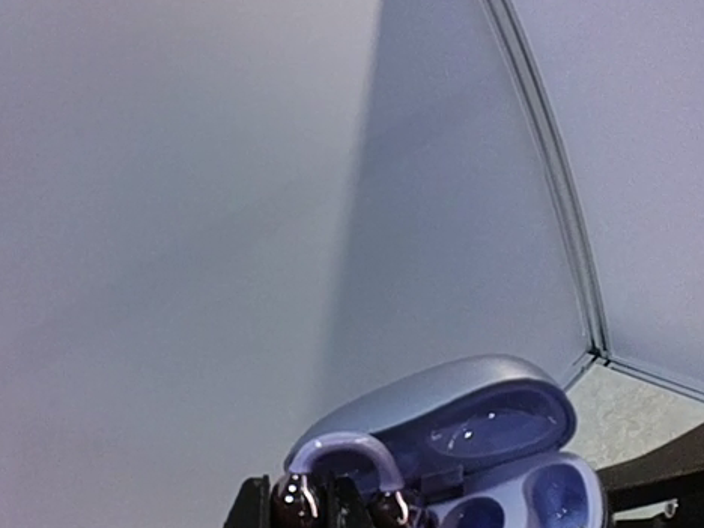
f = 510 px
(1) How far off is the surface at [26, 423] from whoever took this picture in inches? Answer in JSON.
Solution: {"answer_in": 18.4}
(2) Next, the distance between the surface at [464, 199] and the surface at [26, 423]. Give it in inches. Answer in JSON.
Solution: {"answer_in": 24.2}
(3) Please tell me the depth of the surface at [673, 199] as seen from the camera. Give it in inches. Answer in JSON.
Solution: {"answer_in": 23.8}
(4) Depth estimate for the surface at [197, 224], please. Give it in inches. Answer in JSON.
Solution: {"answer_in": 20.8}
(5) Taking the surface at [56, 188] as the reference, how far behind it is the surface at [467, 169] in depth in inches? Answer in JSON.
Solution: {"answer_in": 9.0}
